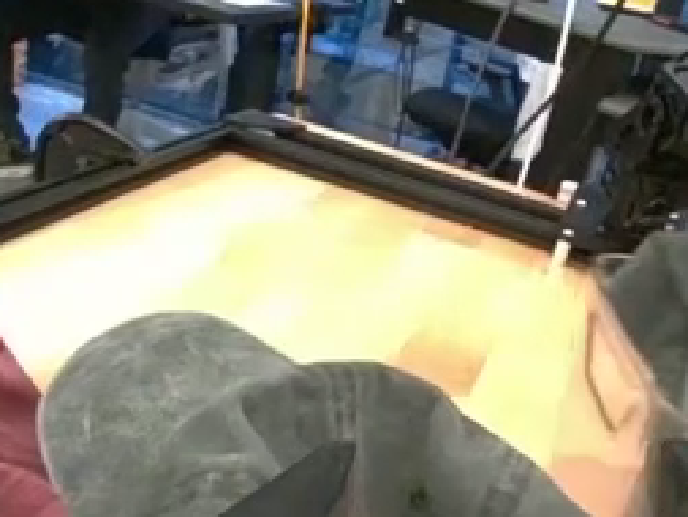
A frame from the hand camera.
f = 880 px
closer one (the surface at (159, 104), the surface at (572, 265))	surface at (572, 265)
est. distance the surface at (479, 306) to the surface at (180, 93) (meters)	2.13
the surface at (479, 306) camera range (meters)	0.61
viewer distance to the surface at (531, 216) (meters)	0.77
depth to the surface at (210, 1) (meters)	1.97
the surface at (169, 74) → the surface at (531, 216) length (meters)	1.99
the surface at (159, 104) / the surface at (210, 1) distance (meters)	0.71
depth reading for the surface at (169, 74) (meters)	2.59
